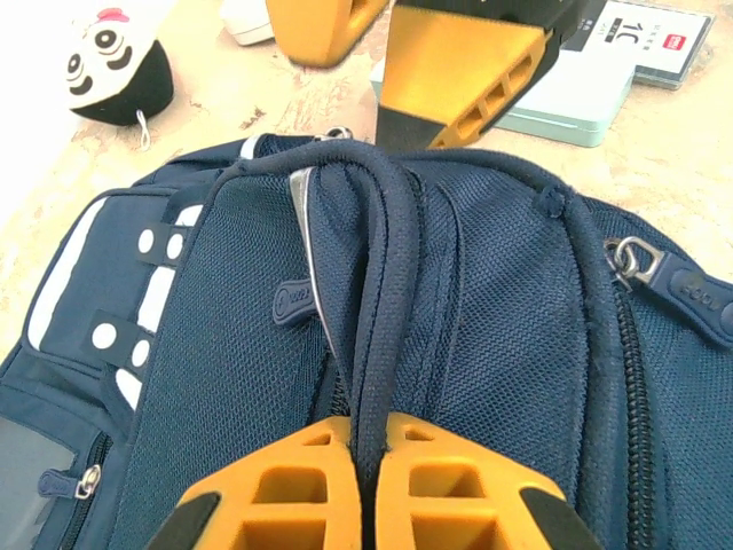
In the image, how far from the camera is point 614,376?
0.319ft

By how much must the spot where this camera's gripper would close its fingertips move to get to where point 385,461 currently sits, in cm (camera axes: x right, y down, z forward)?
(0.2, -0.5, -2.2)

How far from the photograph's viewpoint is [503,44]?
0.137 m

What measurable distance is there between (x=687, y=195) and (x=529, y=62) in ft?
0.634

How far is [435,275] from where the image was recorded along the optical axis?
0.104 metres

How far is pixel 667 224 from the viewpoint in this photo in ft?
0.864

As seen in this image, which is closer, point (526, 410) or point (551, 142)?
point (526, 410)

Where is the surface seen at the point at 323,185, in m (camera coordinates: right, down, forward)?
(-0.009, -0.021, 0.107)

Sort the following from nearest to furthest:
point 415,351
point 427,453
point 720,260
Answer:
point 427,453 → point 415,351 → point 720,260

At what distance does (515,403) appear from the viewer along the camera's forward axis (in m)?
0.095

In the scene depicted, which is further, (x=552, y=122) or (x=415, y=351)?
(x=552, y=122)

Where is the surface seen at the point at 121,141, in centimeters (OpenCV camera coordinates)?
(-27.1, -15.0, 50.1)

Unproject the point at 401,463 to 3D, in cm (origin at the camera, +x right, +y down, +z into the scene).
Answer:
(0.6, 3.0, 7.0)

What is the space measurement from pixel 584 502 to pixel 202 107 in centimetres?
51.1

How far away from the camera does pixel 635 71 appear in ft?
1.032

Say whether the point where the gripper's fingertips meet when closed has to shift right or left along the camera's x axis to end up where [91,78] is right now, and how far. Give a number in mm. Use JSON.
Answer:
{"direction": "left", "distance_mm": 274}

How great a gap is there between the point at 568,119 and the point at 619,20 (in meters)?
0.102

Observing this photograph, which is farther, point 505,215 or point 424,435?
point 505,215

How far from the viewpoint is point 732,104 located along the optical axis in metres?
0.290

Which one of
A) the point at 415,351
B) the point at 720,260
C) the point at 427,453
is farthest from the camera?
the point at 720,260

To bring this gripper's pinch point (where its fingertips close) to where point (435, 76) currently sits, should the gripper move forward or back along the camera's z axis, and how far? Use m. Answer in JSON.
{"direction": "forward", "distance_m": 0.054}

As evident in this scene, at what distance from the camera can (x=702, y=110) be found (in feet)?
0.967

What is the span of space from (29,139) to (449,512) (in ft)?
2.177

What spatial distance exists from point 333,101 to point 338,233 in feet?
1.175

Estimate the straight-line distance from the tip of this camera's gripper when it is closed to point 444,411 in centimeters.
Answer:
1.7

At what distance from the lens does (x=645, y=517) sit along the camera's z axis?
0.094 m
